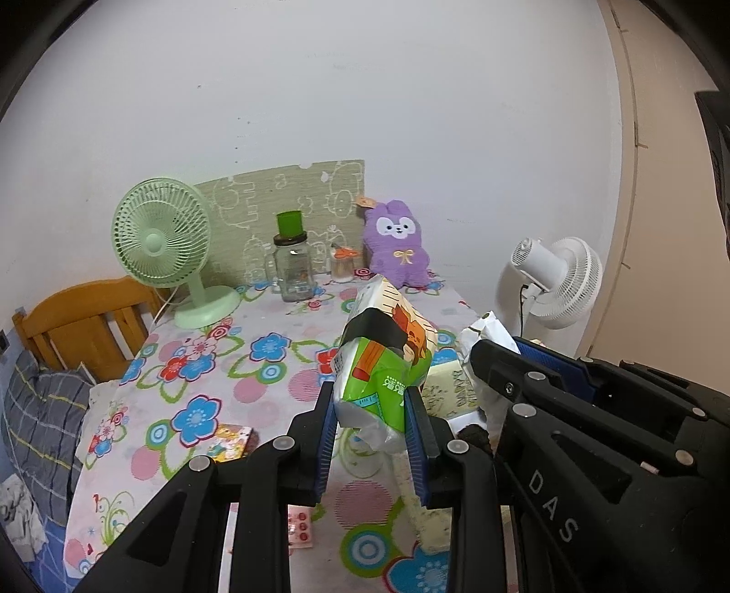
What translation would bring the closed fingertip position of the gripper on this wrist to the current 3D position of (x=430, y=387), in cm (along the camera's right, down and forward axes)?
(6.2, 3.2, 13.5)

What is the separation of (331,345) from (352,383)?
0.36m

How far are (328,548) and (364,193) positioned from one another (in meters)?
0.68

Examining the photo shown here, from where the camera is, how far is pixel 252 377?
396mm

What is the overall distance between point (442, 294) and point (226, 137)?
61.6 centimetres

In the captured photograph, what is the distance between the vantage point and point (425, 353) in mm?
140

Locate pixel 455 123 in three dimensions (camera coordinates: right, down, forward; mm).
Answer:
(224, -502, 569)

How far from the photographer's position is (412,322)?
0.463 ft

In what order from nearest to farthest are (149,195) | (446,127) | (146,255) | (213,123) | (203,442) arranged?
(203,442) → (149,195) → (146,255) → (213,123) → (446,127)

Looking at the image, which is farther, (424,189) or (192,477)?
(424,189)

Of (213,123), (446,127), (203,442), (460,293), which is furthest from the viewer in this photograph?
(460,293)

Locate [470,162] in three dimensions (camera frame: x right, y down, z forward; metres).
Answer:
(0.275, -0.418, 0.633)

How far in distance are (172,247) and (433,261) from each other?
0.65m

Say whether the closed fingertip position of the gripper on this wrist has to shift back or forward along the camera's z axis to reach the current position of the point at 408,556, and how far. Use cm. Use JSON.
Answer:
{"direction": "forward", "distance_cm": 5.3}

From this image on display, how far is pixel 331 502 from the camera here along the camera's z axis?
236mm

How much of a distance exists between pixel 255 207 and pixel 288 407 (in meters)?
0.48

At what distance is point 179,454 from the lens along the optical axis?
0.879 ft

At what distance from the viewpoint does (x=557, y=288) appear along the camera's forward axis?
0.65 m

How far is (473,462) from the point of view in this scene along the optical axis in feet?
0.22

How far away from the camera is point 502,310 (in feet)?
3.01

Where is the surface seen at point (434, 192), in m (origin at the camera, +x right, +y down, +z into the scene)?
(0.172, -0.327, 0.664)

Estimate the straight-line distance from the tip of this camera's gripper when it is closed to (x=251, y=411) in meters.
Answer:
0.27

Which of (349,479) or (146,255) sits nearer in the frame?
(349,479)

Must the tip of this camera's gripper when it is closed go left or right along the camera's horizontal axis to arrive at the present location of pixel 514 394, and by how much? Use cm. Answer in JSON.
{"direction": "right", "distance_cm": 5.5}

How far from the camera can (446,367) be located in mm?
262

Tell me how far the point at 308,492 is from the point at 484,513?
4.6 cm

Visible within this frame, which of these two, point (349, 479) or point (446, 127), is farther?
point (446, 127)
